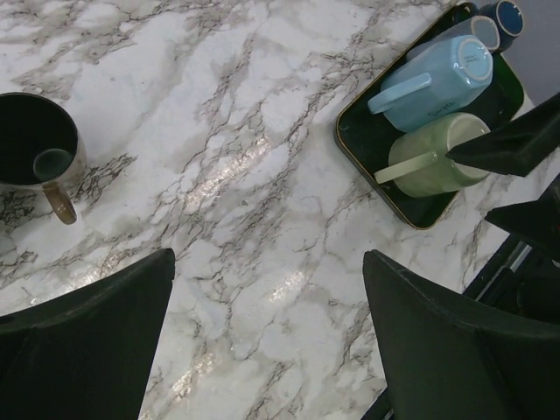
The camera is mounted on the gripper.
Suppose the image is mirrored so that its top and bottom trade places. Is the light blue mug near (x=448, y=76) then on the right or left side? right
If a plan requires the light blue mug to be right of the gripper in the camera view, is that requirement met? yes
